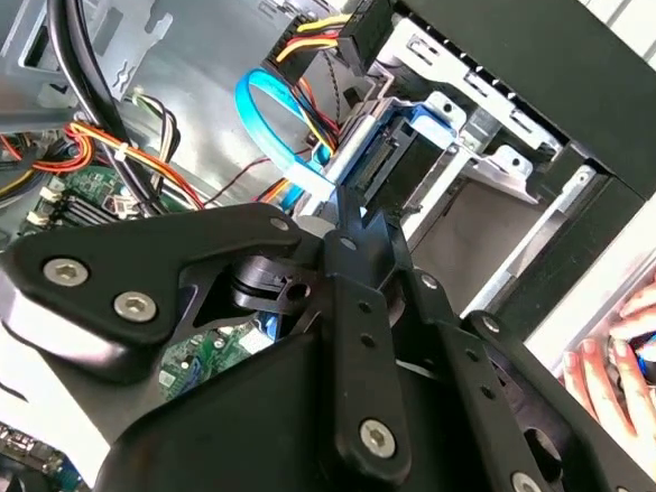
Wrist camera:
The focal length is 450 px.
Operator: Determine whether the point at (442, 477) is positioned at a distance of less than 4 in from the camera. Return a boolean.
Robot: True
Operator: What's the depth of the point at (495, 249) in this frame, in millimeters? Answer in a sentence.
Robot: Measured from the camera, the point at (495, 249) is 229 mm away.
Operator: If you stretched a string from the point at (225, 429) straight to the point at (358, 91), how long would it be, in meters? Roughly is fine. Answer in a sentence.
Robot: From the point at (225, 429) to the point at (358, 91) it is 0.28 m.
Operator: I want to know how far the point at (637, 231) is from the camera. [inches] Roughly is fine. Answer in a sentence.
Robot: From the lens, the point at (637, 231) is about 14 in away.
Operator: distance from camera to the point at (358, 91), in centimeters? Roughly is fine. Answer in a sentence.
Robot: Measured from the camera, the point at (358, 91) is 31 cm away.
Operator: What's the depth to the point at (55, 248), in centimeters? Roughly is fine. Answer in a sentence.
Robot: From the lens, the point at (55, 248) is about 7 cm away.
